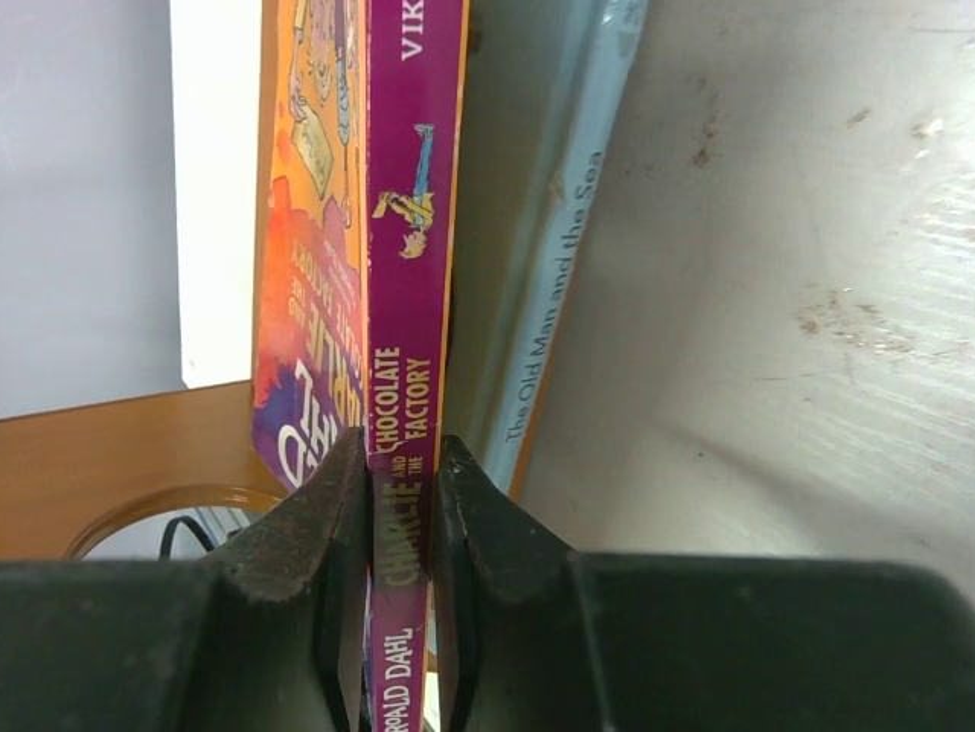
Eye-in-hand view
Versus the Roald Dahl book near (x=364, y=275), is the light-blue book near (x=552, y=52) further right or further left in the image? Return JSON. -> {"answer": "right"}
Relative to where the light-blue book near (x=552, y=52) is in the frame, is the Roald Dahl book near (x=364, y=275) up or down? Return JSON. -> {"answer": "down"}
